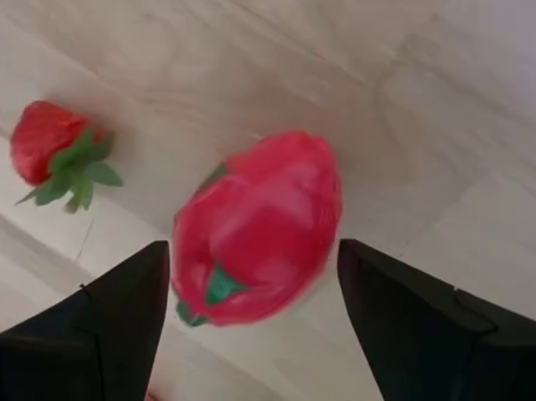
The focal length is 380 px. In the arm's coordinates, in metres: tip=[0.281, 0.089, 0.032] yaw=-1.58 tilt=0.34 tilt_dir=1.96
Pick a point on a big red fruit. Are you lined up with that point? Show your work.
Big red fruit: at (257, 230)
Spot straight below the gripper: (252, 254)
Gap right in the picture ≈ 0.002 m
Gap up in the picture ≈ 0.011 m
Picture right, in the arm's axes = (cos(yaw), sin(yaw)) = (cos(-1.58), sin(-1.58)) = (-0.009, -1.000)
Picture up, in the arm's axes = (-sin(yaw), cos(yaw)) = (1.000, -0.009)
Move = gap right · picture right + gap up · picture up = 0.002 · (-0.009, -1.000) + 0.011 · (1.000, -0.009) = (0.011, -0.002) m
New position = tip + move = (0.281, 0.089) + (0.011, -0.002) = (0.292, 0.087) m
Length of the move = √(0.011² + (-0.002)²) = 0.011 m
Lined up (within 0.02 m)? 0.011 < 0.02, so yes
